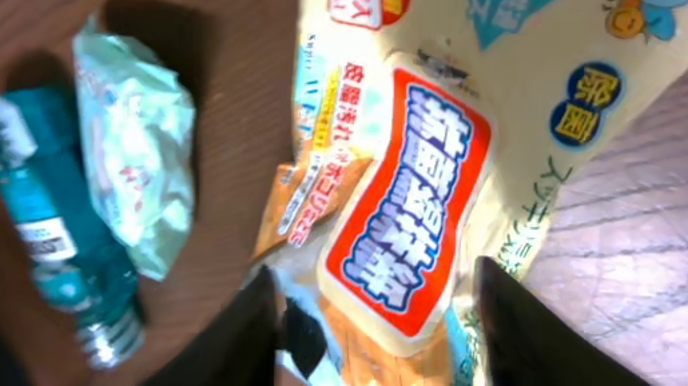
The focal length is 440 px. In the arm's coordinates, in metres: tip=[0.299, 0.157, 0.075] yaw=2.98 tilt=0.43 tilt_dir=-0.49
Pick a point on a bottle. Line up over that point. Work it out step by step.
Bottle: pixel (18, 126)
Going straight down, the gripper lands at: (431, 208)
Gap right in the picture ≈ -0.220 m
Gap up in the picture ≈ 0.006 m
Picture right, in the arm's axes = (cos(yaw), sin(yaw)) = (cos(2.98), sin(2.98)) = (-0.987, 0.161)
Picture up, in the arm's axes = (-sin(yaw), cos(yaw)) = (-0.161, -0.987)
Move = gap right · picture right + gap up · picture up = -0.220 · (-0.987, 0.161) + 0.006 · (-0.161, -0.987) = (0.216, -0.041) m
New position = tip + move = (0.299, 0.157) + (0.216, -0.041) = (0.515, 0.116) m
Distance to move = √(0.216² + (-0.041)²) = 0.220 m
Already lined up (within 0.02 m)? 0.220 ≥ 0.02, so no
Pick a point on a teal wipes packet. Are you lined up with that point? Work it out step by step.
Teal wipes packet: pixel (136, 110)
Going straight down, the gripper lands at: (431, 208)
Gap right in the picture ≈ -0.130 m
Gap up in the picture ≈ 0.021 m
Picture right, in the arm's axes = (cos(yaw), sin(yaw)) = (cos(2.98), sin(2.98)) = (-0.987, 0.161)
Picture up, in the arm's axes = (-sin(yaw), cos(yaw)) = (-0.161, -0.987)
Move = gap right · picture right + gap up · picture up = -0.130 · (-0.987, 0.161) + 0.021 · (-0.161, -0.987) = (0.125, -0.042) m
New position = tip + move = (0.299, 0.157) + (0.125, -0.042) = (0.424, 0.115) m
Distance to move = √(0.125² + (-0.042)²) = 0.132 m
Lined up (within 0.02 m)? 0.132 ≥ 0.02, so no
